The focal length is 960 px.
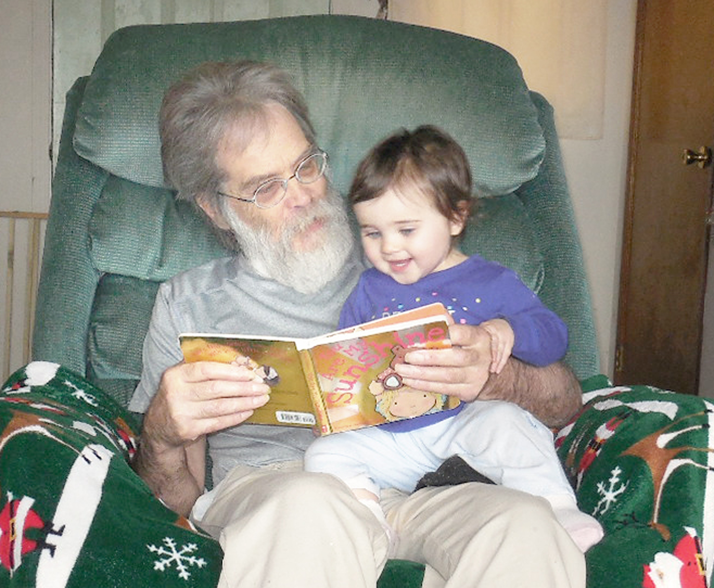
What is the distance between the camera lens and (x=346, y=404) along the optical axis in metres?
1.35

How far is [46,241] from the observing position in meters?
1.88

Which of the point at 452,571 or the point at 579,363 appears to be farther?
the point at 579,363

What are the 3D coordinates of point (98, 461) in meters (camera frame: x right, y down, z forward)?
(-0.36, 0.23, 1.34)

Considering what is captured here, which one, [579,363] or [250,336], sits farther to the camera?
[579,363]

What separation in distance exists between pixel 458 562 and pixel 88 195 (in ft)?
3.62

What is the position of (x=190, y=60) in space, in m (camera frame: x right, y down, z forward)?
(-0.33, -0.46, 1.89)

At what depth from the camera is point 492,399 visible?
4.89ft

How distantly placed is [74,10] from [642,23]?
2116 mm

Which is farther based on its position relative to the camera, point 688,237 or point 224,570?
point 688,237

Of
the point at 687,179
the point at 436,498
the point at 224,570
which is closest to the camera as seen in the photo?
the point at 224,570

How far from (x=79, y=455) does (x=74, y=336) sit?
51cm

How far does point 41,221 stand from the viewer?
11.5ft

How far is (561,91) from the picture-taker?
3.68 metres

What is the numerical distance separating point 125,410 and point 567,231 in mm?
929

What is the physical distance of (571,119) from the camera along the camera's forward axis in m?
3.70

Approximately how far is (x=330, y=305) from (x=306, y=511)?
61 cm

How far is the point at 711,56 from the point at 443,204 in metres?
1.95

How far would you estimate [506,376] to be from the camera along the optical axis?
1491 mm

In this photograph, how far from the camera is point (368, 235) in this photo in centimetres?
158

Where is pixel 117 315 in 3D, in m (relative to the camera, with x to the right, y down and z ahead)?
(-0.46, 0.04, 1.83)

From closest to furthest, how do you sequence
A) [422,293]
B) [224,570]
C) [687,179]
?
[224,570], [422,293], [687,179]

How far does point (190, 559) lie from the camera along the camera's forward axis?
1.22 meters
